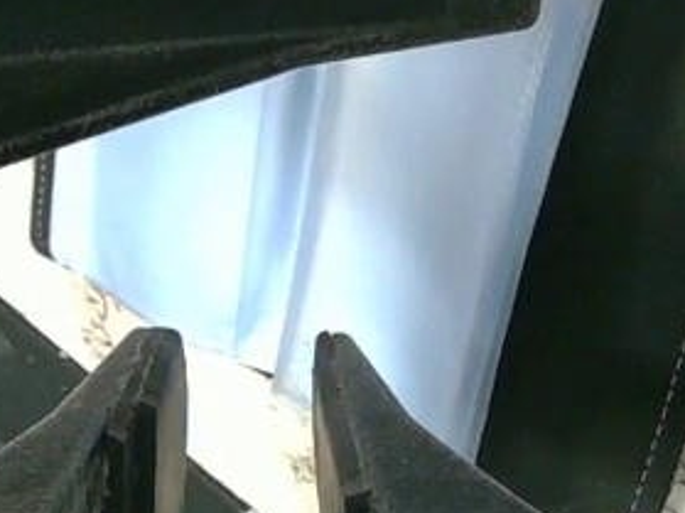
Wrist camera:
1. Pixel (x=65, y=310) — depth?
~26.7 centimetres
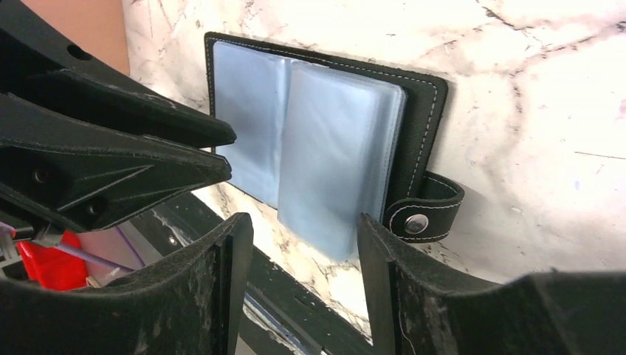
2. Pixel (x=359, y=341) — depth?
~21.3 centimetres
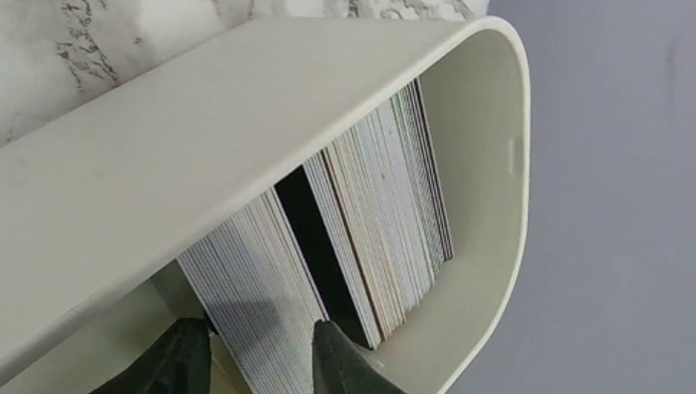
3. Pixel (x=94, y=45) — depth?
~15.9 centimetres
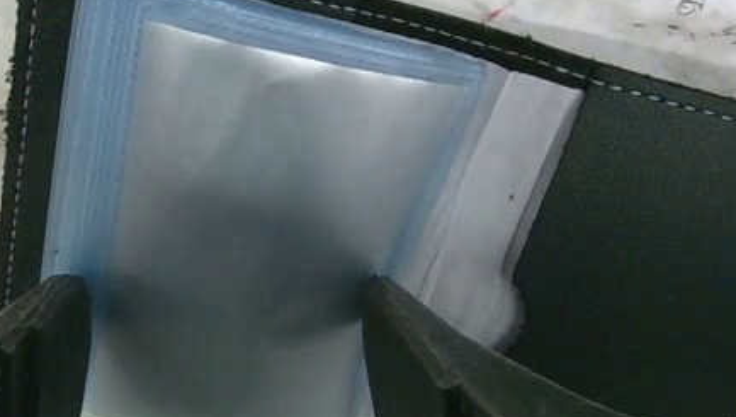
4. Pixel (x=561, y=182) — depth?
~14.4 centimetres
